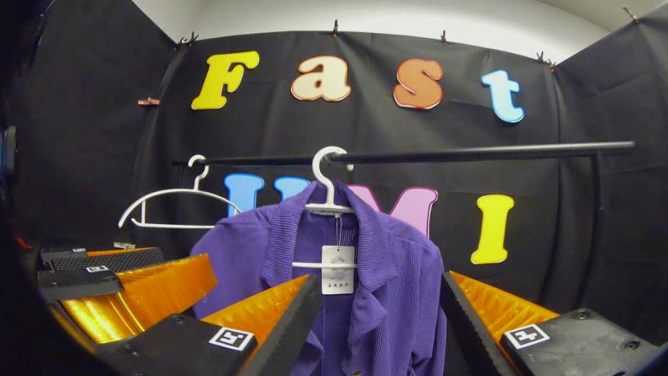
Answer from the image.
How far apart, point to point, are the surface at (170,77) and the surface at (231,178)?
about 685 millimetres
Tell me the distance from the viewpoint to the surface at (242,117).
about 905 millimetres
Work out how far the surface at (242,117) is from the surface at (362,271).
about 815 millimetres
Please report the distance between the lens and the surface at (170,77).
about 932 millimetres
distance from the surface at (382,346) to the surface at (527,75)?
about 1276 millimetres
Is the surface at (362,271) nearer to the camera than the surface at (305,100), or the other way round?
the surface at (362,271)
the depth at the surface at (527,75)?
about 810 millimetres
